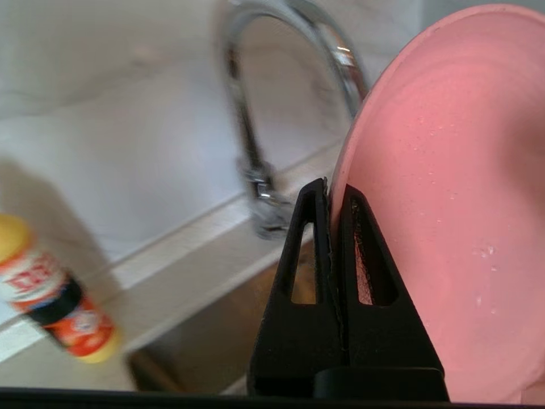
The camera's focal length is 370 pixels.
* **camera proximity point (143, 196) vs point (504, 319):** point (504, 319)
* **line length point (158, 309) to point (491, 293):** 0.416 m
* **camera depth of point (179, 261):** 0.541 m
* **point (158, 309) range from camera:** 0.490 m
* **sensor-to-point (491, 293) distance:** 0.178 m
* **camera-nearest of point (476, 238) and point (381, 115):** point (381, 115)
